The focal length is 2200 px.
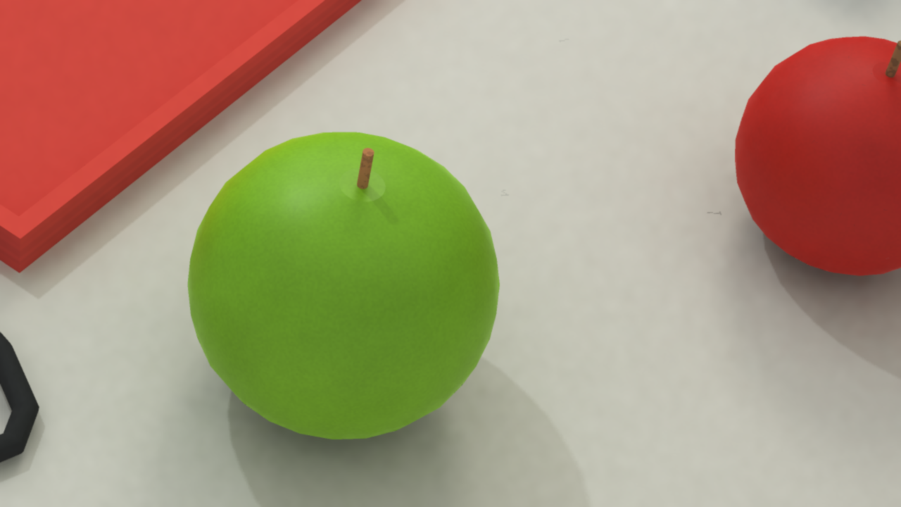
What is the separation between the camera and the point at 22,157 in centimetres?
55.7

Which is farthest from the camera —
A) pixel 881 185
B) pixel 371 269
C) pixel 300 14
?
pixel 300 14

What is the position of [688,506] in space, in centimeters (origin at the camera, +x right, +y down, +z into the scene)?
(5.6, 6.0, 51.8)

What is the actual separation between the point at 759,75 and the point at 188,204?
0.571 feet

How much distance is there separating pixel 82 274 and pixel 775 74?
7.15 inches

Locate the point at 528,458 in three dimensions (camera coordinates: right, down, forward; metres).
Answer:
(0.018, 0.049, 0.520)

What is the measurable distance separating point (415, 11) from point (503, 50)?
0.091 feet

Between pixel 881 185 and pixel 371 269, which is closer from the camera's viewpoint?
pixel 371 269

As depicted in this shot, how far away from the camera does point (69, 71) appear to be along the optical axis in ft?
1.905

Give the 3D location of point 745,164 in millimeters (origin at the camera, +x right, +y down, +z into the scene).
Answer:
(75, -23, 561)

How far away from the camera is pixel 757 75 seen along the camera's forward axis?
62.8 cm

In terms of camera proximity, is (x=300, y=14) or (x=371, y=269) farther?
(x=300, y=14)

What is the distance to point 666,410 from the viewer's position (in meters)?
0.537

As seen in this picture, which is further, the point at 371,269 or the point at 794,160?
the point at 794,160

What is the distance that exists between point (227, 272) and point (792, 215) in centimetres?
15.2

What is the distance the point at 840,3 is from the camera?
657mm

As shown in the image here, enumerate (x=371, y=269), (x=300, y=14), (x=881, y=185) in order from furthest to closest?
1. (x=300, y=14)
2. (x=881, y=185)
3. (x=371, y=269)

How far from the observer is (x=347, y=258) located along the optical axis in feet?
1.545

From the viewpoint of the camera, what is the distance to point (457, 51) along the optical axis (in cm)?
61.5

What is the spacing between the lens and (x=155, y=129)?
0.558 m

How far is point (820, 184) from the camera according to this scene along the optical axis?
0.542 metres

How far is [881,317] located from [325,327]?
17.1 centimetres

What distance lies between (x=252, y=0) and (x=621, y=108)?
0.351 ft
